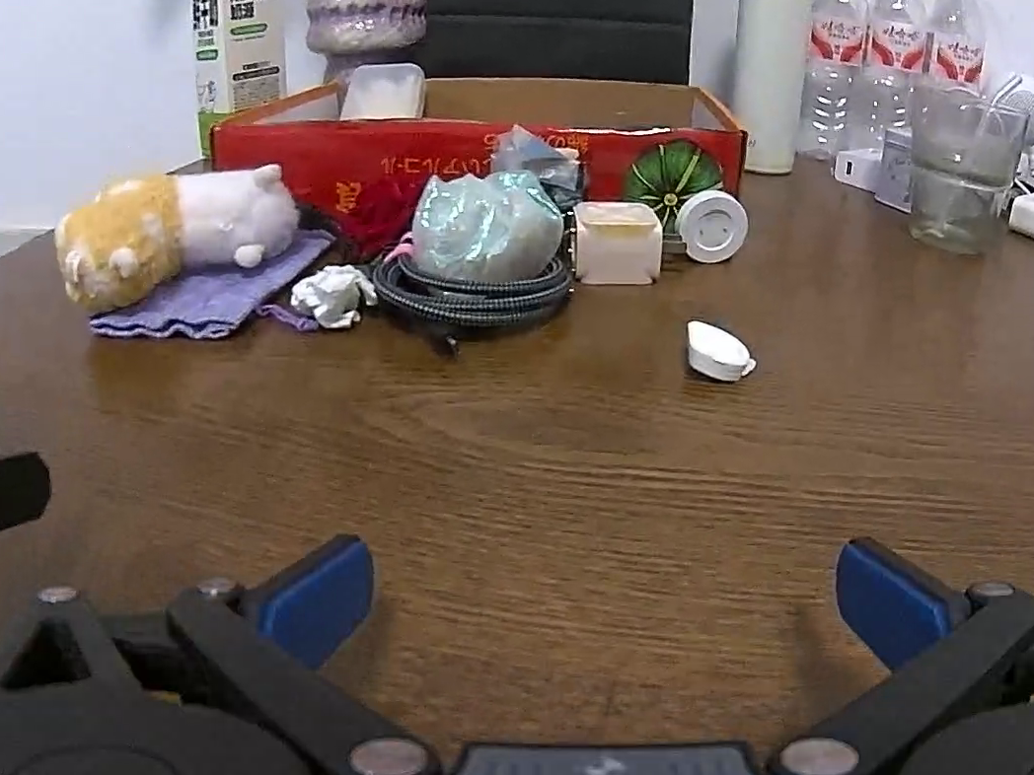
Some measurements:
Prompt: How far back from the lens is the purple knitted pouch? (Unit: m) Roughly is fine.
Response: 0.32

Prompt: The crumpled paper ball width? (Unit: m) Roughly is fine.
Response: 0.03

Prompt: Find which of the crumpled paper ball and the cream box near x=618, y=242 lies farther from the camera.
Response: cream box

